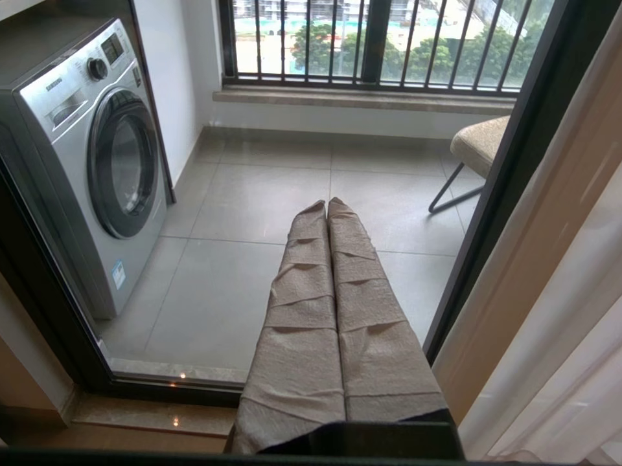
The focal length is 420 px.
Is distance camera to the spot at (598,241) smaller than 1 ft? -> Nope
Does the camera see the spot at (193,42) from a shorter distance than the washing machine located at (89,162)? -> Nope
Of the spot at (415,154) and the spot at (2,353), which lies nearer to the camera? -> spot at (2,353)
